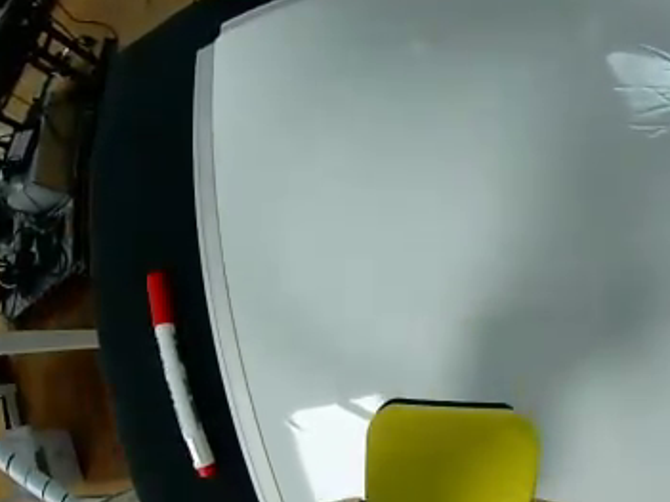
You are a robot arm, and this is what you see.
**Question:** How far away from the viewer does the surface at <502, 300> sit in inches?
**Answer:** 8.0

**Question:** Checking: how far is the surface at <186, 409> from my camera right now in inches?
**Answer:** 9.7

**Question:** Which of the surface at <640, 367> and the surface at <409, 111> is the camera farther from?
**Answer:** surface at <409, 111>

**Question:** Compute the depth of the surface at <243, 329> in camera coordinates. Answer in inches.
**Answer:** 9.7

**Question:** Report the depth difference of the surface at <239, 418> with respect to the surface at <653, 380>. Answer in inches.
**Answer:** 2.9

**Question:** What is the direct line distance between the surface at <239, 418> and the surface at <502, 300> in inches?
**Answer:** 7.0

